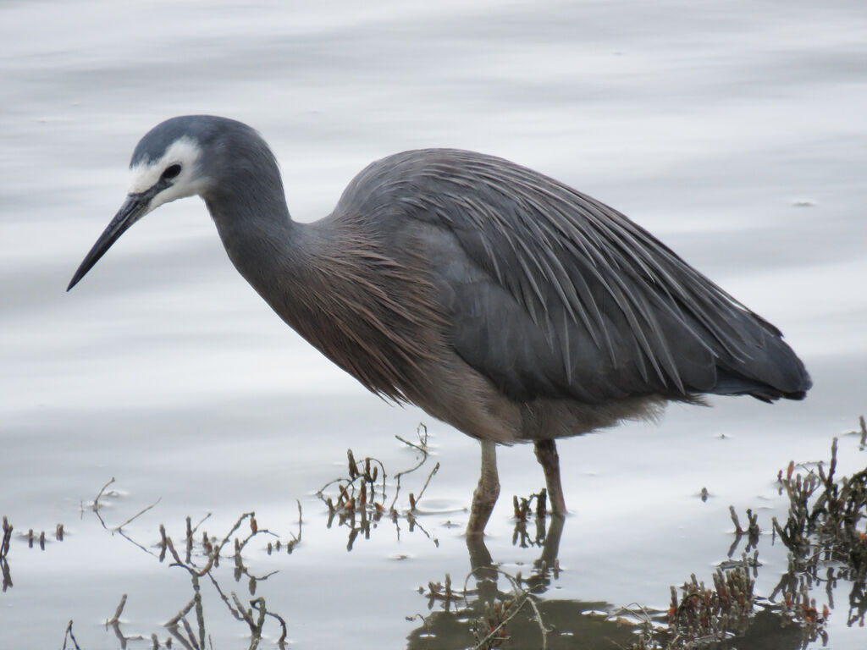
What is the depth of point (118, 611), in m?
10.148
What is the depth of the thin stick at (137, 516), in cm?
1178.9
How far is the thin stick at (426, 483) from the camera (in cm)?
1239.8
